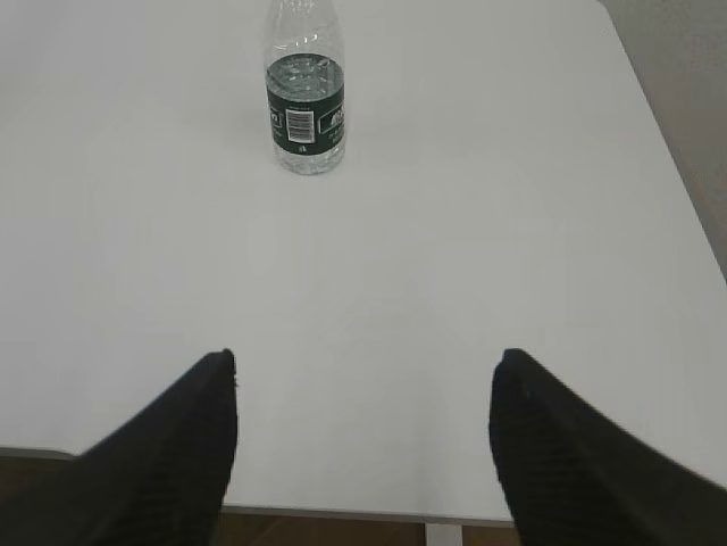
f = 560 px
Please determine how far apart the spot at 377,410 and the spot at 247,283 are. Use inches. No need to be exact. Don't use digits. five inches
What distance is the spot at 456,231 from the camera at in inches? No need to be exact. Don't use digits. seventeen inches
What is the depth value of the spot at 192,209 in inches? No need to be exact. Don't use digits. seventeen inches
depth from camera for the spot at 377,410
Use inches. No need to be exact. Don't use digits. fourteen inches
